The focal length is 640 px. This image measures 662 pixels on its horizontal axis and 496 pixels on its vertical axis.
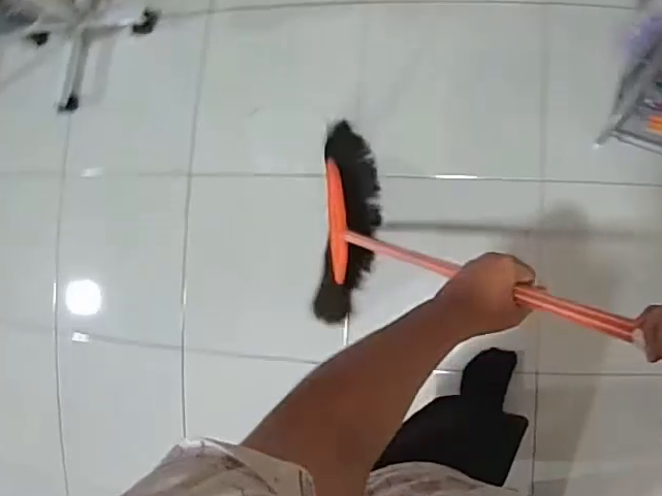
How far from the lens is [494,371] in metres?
1.25

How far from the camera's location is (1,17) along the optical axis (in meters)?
1.09

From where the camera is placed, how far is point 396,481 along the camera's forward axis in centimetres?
55.4

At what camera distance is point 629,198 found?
45.93 inches

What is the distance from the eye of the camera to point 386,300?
1.28 metres

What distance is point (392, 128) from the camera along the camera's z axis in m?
1.35
